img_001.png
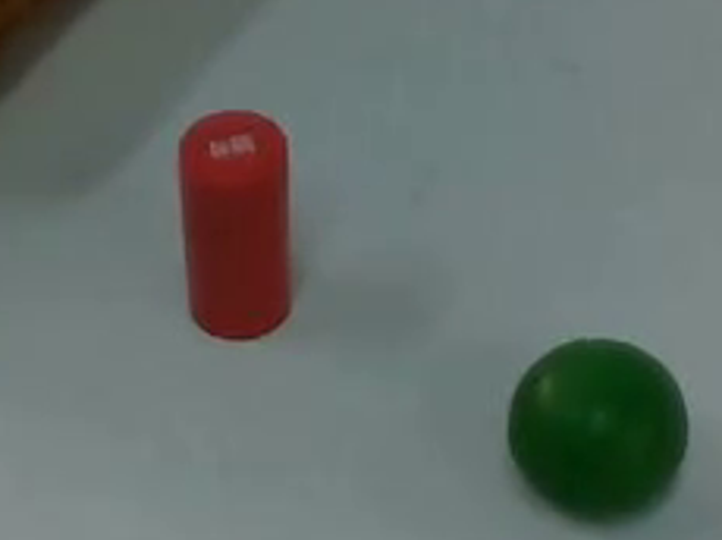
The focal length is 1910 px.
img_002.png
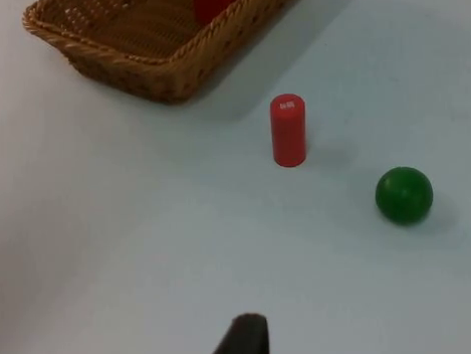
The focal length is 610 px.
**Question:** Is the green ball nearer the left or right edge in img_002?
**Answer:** right

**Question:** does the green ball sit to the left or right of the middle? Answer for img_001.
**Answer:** right

